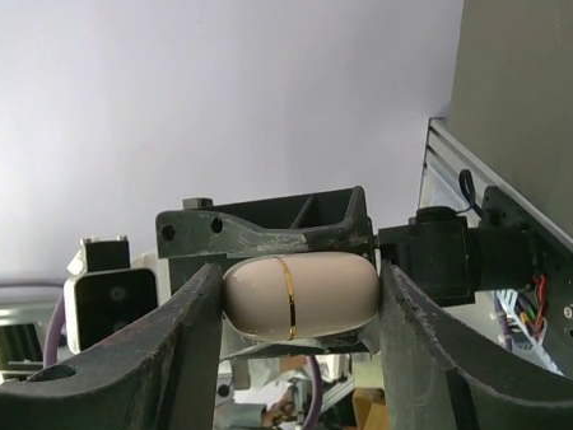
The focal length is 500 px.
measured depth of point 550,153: 44 cm
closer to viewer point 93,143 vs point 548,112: Point 548,112
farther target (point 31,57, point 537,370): Point 31,57
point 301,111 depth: 70 cm
